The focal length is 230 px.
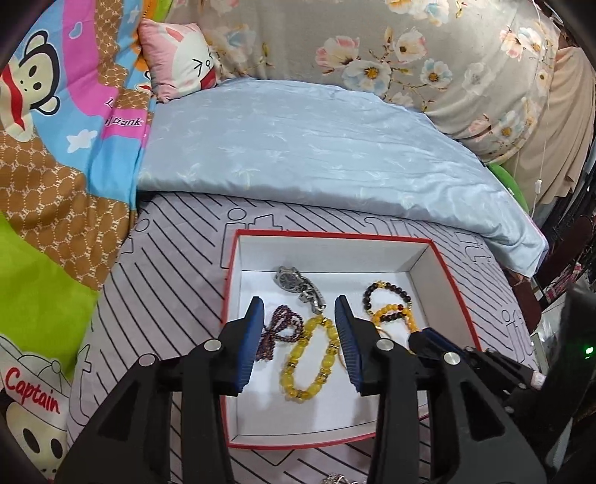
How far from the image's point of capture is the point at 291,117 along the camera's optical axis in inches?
21.37

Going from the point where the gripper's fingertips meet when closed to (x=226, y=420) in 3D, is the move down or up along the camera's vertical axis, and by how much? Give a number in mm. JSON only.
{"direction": "down", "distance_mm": 77}

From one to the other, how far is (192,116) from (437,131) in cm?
105.1

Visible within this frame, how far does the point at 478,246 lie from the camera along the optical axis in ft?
1.222

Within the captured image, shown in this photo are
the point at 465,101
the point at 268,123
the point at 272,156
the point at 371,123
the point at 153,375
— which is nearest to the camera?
the point at 153,375

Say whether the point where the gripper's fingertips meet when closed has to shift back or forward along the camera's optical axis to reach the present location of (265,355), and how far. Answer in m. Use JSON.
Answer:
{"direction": "forward", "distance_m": 0.056}

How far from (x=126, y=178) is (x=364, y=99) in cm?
92.8

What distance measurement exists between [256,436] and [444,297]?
0.239m

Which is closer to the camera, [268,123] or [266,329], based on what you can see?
[266,329]

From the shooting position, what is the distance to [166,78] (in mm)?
513

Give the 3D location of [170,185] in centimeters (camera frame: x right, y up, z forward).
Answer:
(-19.4, 8.6, 30.3)

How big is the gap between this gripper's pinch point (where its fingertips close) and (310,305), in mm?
114

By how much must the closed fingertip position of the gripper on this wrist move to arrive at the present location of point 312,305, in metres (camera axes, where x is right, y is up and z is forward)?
(0.015, -0.031, 0.103)

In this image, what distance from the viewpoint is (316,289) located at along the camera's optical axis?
0.789 ft

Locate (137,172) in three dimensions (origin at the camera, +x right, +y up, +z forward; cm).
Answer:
(-25.9, 11.2, 29.1)

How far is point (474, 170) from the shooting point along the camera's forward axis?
66.1 cm

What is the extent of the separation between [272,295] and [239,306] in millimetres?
37

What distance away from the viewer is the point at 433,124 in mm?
888

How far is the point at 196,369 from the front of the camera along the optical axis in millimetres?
62

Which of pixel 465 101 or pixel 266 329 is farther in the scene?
pixel 465 101

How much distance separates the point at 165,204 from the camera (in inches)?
12.01

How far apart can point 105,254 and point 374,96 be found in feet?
3.702

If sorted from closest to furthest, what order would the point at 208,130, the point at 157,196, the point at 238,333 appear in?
the point at 238,333 → the point at 157,196 → the point at 208,130

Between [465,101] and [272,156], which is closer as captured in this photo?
[272,156]

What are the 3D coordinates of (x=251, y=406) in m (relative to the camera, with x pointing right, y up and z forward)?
(-0.040, -0.142, 0.158)

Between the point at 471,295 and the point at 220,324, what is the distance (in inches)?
13.93

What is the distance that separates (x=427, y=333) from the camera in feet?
0.527
